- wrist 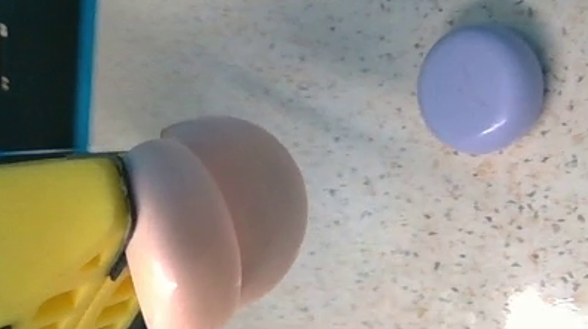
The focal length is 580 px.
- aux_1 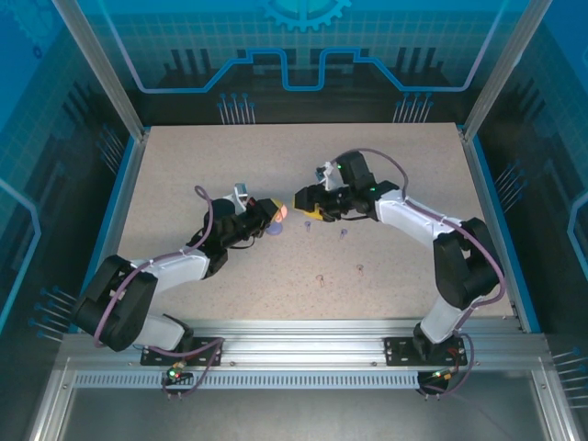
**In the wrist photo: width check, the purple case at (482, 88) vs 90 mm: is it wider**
No

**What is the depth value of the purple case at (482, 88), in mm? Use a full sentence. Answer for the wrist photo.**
The camera depth at the purple case at (482, 88) is 209 mm.

